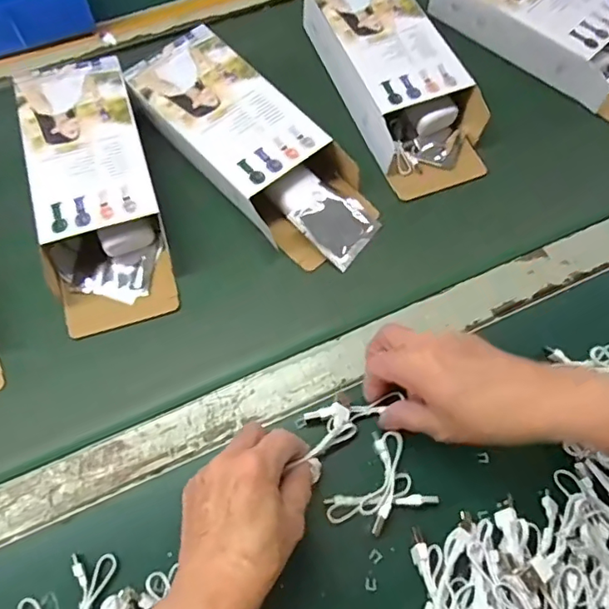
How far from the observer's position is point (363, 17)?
534 mm

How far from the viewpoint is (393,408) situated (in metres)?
0.390

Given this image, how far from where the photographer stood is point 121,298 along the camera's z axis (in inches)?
18.01

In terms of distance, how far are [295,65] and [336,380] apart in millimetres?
424

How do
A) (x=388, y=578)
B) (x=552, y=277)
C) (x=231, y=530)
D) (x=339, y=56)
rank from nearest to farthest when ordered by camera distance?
1. (x=231, y=530)
2. (x=388, y=578)
3. (x=552, y=277)
4. (x=339, y=56)

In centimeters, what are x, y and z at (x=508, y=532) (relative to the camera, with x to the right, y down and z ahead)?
(13.9, 15.4, 36.2)

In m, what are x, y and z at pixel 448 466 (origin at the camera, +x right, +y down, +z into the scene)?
(0.107, 0.121, 0.400)

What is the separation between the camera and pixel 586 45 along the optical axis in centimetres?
51.5

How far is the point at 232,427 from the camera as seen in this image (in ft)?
1.344

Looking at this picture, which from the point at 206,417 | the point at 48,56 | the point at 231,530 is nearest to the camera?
the point at 231,530

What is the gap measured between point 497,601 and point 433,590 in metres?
0.041

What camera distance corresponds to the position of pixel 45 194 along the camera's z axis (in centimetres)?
44.2

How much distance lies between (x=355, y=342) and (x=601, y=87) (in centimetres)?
35.2

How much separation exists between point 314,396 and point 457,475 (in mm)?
122

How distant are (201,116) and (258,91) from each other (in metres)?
0.057

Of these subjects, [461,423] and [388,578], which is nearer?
[461,423]

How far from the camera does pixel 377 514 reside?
36.8cm

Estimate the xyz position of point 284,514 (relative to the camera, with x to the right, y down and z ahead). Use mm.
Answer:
(-12, 126, 319)

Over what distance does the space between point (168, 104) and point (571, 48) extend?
1.274ft

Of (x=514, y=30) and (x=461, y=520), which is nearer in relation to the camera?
(x=461, y=520)

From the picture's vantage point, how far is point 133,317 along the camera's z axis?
45.4cm

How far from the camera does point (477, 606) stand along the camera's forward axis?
342 millimetres

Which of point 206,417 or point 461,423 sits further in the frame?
point 206,417
